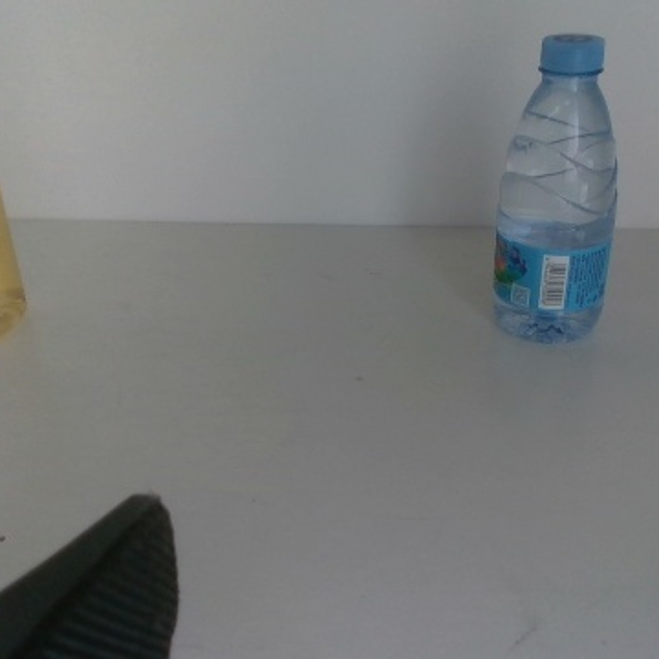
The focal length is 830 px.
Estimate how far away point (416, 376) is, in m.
0.458
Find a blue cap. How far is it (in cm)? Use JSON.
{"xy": [570, 55], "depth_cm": 41.5}
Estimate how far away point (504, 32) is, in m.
0.575
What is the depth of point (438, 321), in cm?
51.4
